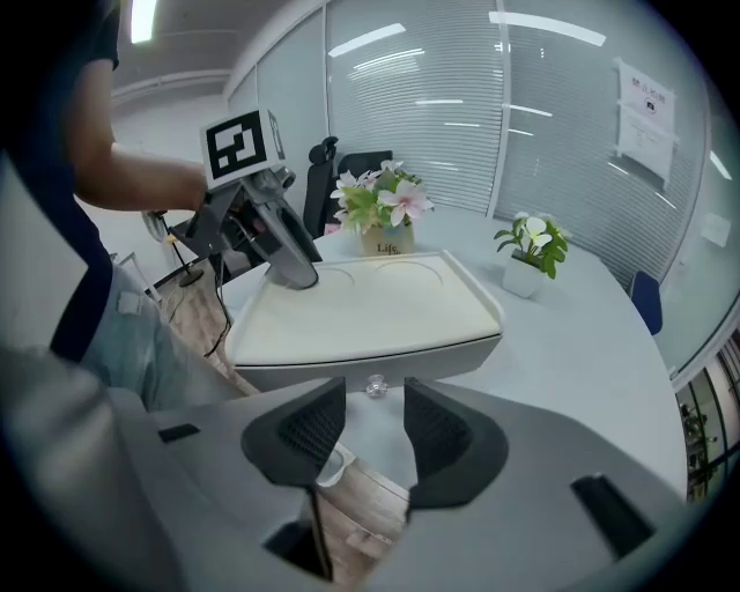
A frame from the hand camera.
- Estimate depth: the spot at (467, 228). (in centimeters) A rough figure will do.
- 57 cm
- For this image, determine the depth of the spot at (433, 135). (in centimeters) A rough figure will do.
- 67 cm
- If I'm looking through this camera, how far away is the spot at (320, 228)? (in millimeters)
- 1045 mm
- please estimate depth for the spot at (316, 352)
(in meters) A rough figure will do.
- 0.13 m
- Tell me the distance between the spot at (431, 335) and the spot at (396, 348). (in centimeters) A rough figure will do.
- 3 cm
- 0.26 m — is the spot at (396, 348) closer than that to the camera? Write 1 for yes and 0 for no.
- 1
